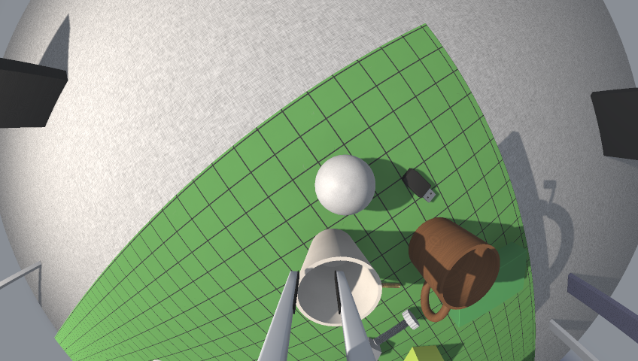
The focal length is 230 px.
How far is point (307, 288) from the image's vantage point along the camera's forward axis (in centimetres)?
18.9

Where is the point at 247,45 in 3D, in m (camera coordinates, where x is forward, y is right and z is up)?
(0.898, -0.321, 0.604)

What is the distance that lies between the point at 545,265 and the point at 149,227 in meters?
2.152

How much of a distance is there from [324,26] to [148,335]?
1184 millimetres

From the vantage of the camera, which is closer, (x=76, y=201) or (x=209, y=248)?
(x=209, y=248)

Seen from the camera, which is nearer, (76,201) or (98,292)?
(98,292)

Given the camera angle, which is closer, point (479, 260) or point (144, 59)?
point (479, 260)

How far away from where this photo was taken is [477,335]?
0.274 meters

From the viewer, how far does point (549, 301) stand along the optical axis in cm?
114.4

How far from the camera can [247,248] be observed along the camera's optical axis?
9.69 inches

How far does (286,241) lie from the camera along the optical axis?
245 millimetres

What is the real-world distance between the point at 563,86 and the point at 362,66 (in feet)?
6.102

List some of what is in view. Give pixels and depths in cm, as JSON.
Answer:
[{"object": "ball", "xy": [344, 184], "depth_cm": 18.1}, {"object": "bolt", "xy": [390, 285], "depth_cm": 24.6}, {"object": "mug", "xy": [441, 255], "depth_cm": 18.0}, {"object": "USB stick", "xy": [418, 185], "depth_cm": 22.6}, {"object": "box", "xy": [501, 287], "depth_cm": 22.1}, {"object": "cup", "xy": [322, 280], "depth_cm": 21.8}]

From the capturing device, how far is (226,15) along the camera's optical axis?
0.871m

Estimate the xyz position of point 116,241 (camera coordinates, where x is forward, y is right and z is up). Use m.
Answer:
(1.042, -1.251, -0.375)

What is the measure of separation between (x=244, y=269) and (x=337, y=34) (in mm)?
999

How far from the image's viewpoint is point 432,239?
206mm

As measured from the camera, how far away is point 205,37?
88.6cm
